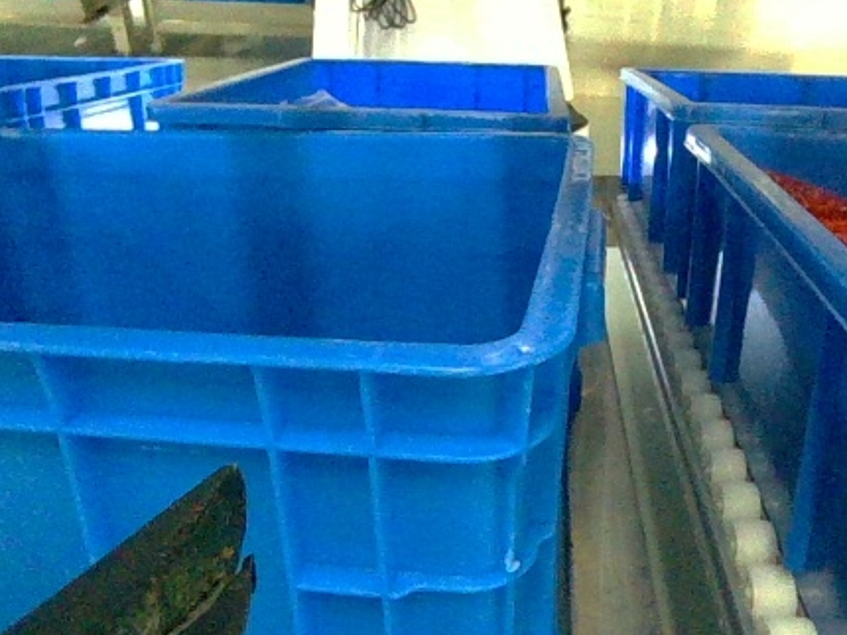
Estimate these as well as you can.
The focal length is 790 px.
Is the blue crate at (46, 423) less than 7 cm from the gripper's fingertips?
no

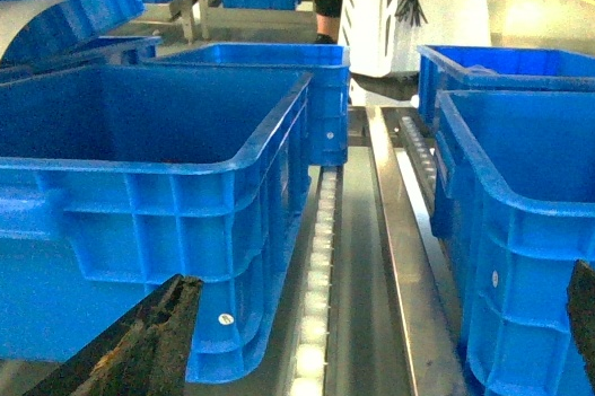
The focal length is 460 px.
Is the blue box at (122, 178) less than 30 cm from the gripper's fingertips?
yes

